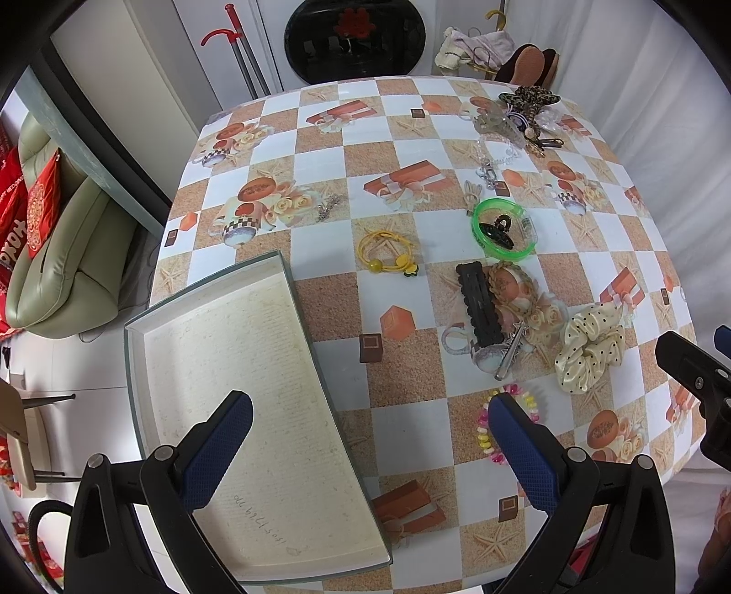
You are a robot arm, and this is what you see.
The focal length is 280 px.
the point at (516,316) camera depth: 9.8 in.
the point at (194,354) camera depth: 9.9 in.
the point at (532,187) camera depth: 11.7 in.
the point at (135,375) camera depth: 8.8 in.
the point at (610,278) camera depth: 10.0 in.
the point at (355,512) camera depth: 7.9 in.
